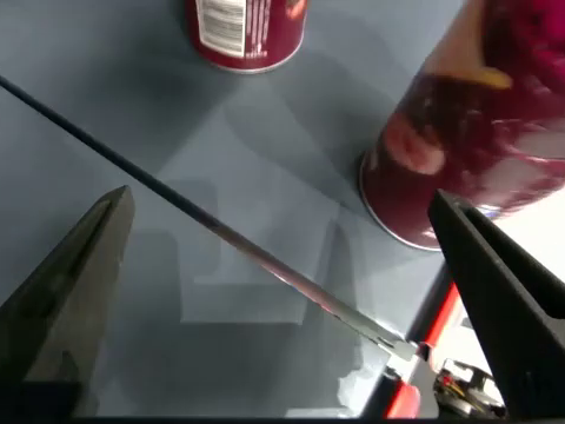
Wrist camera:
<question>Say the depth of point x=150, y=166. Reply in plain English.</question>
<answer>The camera is 0.192 metres from point x=150, y=166.</answer>
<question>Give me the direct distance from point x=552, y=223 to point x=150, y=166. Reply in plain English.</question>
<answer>It comes to 0.207 metres.</answer>
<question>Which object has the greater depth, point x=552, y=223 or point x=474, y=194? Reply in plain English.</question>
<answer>Point x=552, y=223, it's more distant.</answer>
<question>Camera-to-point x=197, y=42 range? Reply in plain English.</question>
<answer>0.211 metres or so.</answer>
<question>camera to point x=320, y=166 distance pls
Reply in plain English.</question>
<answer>Approximately 0.199 metres.</answer>
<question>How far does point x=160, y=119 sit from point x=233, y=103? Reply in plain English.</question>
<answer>About 0.040 metres, straight-line.</answer>
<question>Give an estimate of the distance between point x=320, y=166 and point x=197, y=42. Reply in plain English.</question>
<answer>Around 0.096 metres.</answer>
